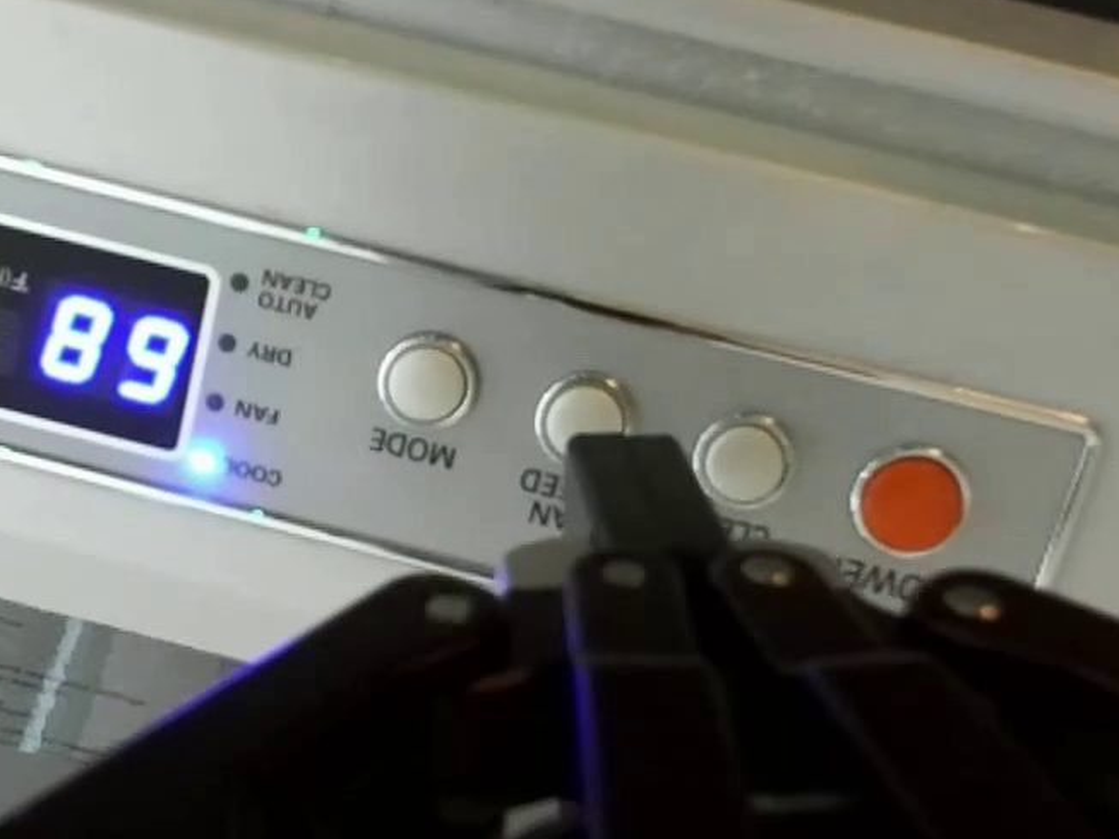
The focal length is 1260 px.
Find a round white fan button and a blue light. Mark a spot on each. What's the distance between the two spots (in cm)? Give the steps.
Round white fan button: at (580, 406), depth: about 19.7 cm
Blue light: at (204, 463), depth: about 20.5 cm
Offset across the image: about 6.1 cm
Depth offset = 20.5 - 19.7 = 0.8 cm
Distance = sqrt(offset across the image^2 + depth offset^2) = sqrt(6.1^2 + 0.8^2) = 6.2 cm
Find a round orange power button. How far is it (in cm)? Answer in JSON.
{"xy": [910, 500], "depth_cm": 19.7}
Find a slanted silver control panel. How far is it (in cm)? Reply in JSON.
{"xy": [347, 461], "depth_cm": 20.3}
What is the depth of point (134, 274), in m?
0.200
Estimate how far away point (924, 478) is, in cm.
19.6
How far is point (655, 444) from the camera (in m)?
0.163
